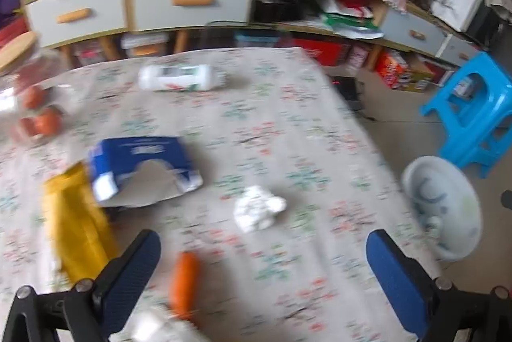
A vertical line starts at the photo's centre and slides sideways. To cross the yellow snack wrapper before reaching a side edge, which way should it slide, left or right? -> left
A sideways reach starts at the white tissue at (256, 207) and ends at the yellow snack wrapper. Which image direction is that, right or left? -> left
Starting above the white tissue, does the gripper need to move right in the image to reach the white bottle at (154, 77)? -> no
